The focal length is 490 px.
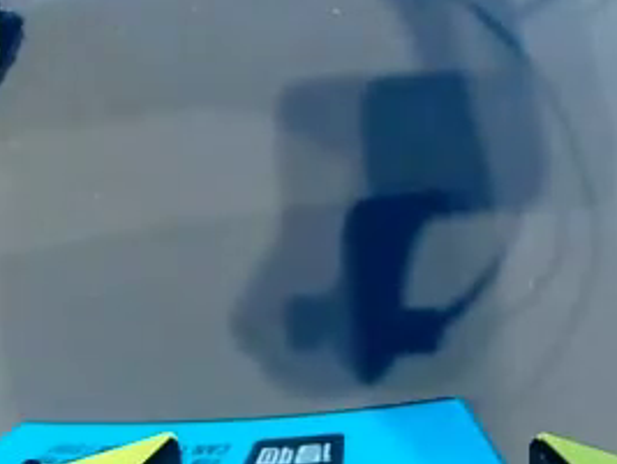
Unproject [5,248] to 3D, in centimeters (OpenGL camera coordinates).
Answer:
(-25.7, -1.0, -35.6)

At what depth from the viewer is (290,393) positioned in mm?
327

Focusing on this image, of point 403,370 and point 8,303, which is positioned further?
point 8,303

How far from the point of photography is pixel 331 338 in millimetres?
326

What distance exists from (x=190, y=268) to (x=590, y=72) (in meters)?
0.331

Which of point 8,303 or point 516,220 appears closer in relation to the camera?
point 516,220

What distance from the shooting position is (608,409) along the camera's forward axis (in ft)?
0.992

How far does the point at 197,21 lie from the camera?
0.344 meters

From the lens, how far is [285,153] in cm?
33.3

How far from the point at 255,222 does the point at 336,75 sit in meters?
0.118

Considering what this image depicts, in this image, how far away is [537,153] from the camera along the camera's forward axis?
1.035ft

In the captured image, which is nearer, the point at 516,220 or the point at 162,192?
the point at 516,220

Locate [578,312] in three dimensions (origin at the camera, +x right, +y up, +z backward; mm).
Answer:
(193, -57, -308)

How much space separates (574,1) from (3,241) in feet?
1.654

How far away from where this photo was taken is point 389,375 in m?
0.321

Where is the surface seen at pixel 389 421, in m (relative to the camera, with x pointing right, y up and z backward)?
(0.050, -0.121, -0.294)

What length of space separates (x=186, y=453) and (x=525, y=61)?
35.6 centimetres

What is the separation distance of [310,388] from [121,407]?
15.0cm

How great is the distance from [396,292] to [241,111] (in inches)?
6.51

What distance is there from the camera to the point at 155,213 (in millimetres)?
342

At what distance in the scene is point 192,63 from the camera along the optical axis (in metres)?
0.343
